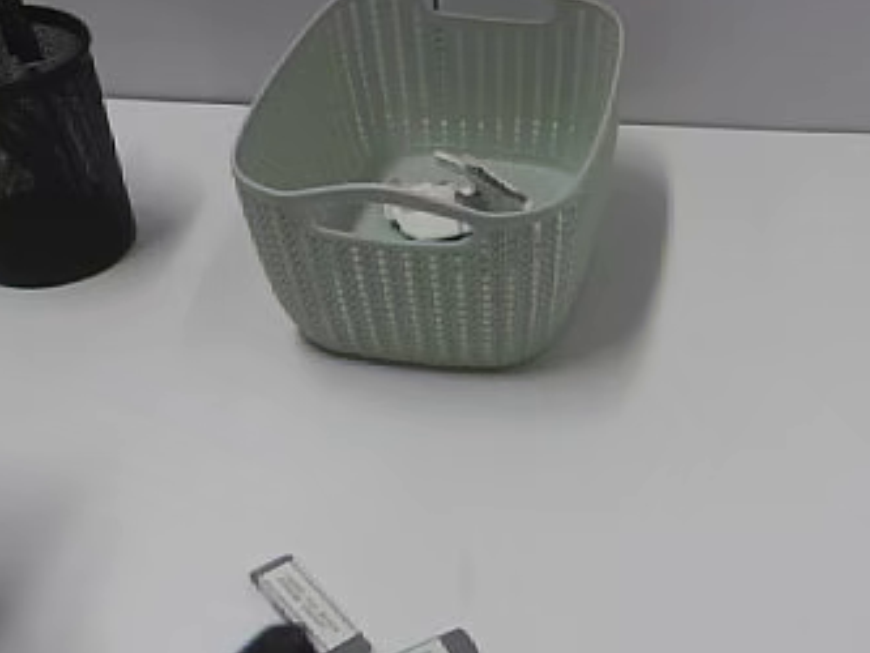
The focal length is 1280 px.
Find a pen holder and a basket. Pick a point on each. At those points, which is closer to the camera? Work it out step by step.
Pen holder: at (19, 139), depth ≈ 55.0 cm
Basket: at (395, 79), depth ≈ 66.2 cm
Comparison: 55.0 < 66.2
Closer: pen holder
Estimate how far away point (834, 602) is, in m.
0.474
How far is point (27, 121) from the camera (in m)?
0.546
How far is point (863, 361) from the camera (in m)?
0.579
